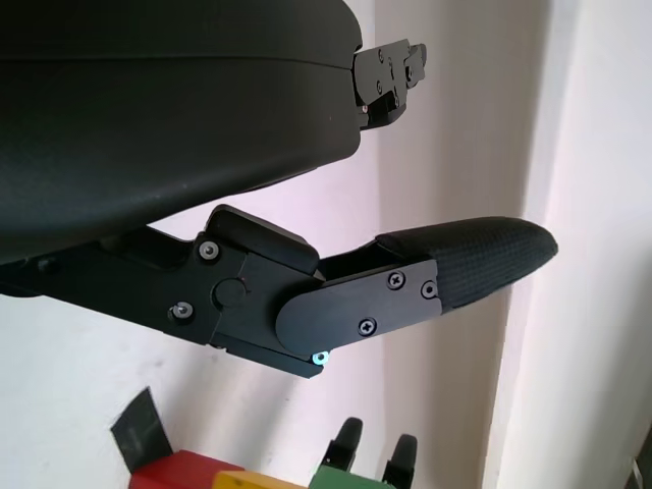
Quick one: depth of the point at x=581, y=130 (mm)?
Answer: 473
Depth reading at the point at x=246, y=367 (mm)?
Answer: 319
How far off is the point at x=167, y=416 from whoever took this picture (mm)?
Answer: 239
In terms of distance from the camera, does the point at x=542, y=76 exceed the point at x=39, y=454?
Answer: Yes
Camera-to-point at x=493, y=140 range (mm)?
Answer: 504
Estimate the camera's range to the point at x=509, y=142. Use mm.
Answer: 498
